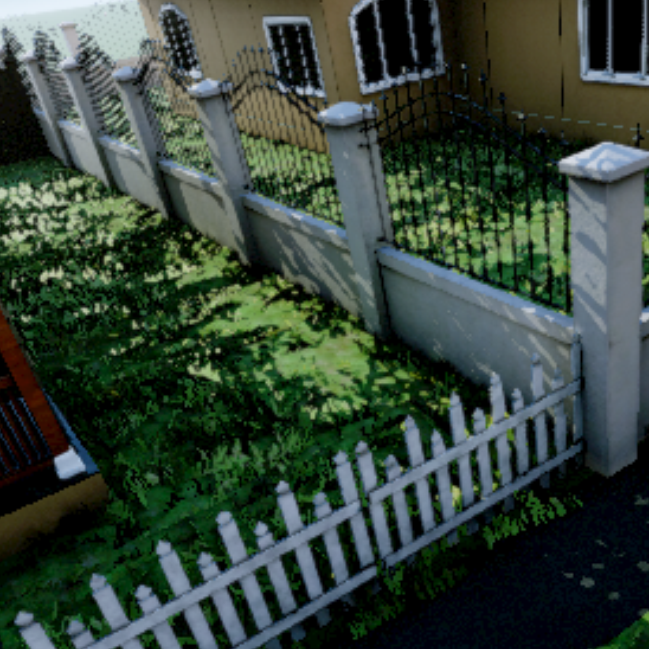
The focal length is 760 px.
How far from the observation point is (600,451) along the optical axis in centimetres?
567

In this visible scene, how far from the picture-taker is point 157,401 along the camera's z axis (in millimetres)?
8121

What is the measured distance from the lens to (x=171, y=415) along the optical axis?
7866mm

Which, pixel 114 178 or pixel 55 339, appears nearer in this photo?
pixel 55 339

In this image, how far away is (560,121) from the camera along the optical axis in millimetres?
14333

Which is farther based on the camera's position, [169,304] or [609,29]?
[609,29]

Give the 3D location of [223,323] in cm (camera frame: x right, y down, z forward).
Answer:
(-116, 6, 970)

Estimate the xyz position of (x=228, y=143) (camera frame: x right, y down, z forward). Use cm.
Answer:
(-114, -223, 1065)

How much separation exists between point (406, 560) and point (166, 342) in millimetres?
5118

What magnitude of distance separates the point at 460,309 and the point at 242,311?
367 cm

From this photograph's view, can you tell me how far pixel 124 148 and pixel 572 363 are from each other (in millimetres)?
11432

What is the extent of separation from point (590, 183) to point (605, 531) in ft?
8.03

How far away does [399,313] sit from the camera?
812 cm

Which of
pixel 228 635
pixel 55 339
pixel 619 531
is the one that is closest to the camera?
pixel 228 635

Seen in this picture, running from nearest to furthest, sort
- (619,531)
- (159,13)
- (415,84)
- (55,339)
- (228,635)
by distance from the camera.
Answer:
(228,635) < (619,531) < (55,339) < (415,84) < (159,13)

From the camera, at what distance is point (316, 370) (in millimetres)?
8128

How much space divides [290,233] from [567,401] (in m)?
4.82

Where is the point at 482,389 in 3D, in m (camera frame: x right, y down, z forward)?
(1.53, 0.65, 7.14)

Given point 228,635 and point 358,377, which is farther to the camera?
point 358,377

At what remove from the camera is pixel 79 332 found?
1010cm

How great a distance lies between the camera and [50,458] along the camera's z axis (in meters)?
6.48

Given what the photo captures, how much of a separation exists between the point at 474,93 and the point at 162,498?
12.3m

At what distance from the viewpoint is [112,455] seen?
7401 mm
